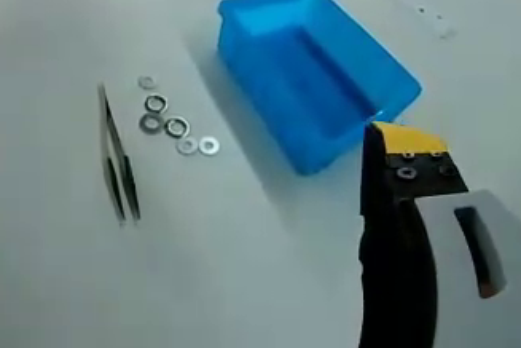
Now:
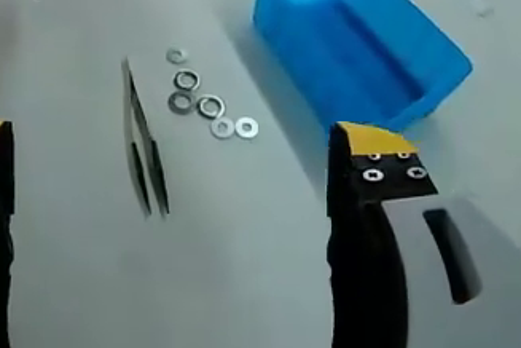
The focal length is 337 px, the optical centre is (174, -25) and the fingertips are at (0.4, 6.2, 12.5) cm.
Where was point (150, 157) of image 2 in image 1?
[123, 171]
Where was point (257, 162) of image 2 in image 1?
[219, 176]
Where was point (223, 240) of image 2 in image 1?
[189, 245]
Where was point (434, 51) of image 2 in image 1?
[385, 76]
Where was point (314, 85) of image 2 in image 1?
[271, 108]
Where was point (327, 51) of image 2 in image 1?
[284, 78]
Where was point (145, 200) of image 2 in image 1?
[120, 209]
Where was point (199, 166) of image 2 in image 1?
[167, 180]
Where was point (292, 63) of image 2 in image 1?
[252, 88]
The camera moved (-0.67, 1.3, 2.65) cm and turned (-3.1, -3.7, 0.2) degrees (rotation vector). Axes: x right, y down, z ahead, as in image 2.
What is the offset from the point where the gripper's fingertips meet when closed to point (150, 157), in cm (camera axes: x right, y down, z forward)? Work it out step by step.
In image 1: (123, 171)
Lens distortion: too large to triangulate
Depth ~ 18.3 cm
Right of the camera ~ -1.5 cm
Down from the camera ~ 11.0 cm
Offset = (right, down, depth) - fingertips = (-1.5, 11.0, 18.3) - (0.4, 6.2, 12.5) = (-1.9, 4.8, 5.8) cm
Between the fingers? no
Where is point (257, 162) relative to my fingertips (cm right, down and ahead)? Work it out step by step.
In image 1: (219, 176)
Lens distortion: too large to triangulate
Depth ~ 18.1 cm
Right of the camera ~ 5.1 cm
Down from the camera ~ 11.5 cm
Offset = (right, down, depth) - fingertips = (5.1, 11.5, 18.1) - (0.4, 6.2, 12.5) = (4.7, 5.3, 5.6) cm
Between the fingers? no
